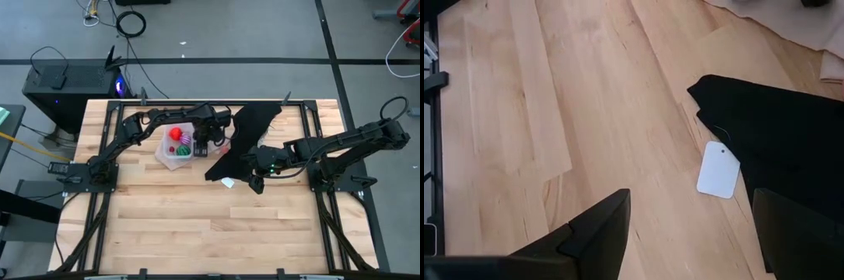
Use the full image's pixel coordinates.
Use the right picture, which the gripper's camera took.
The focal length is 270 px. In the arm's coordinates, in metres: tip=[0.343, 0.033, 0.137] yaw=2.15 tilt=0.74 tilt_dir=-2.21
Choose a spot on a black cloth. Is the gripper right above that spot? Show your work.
Black cloth: pixel (840, 144)
Where the gripper would land: (734, 225)
Error right in the picture ~ 0.096 m
Error up in the picture ~ 0.066 m
Picture right, in the arm's axes = (cos(yaw), sin(yaw)) = (cos(2.15), sin(2.15)) = (-0.547, 0.837)
Picture up, in the arm's axes = (-sin(yaw), cos(yaw)) = (-0.837, -0.547)
Move = error right * picture right + error up * picture up = 0.096 * (-0.547, 0.837) + 0.066 * (-0.837, -0.547) = (-0.108, 0.044) m
New position = tip + move = (0.343, 0.033) + (-0.108, 0.044) = (0.235, 0.077) m
Distance to move = sqrt((-0.108)**2 + 0.044**2) = 0.117 m
Lined up (within 0.02 m)? 0.117 >= 0.02, so no
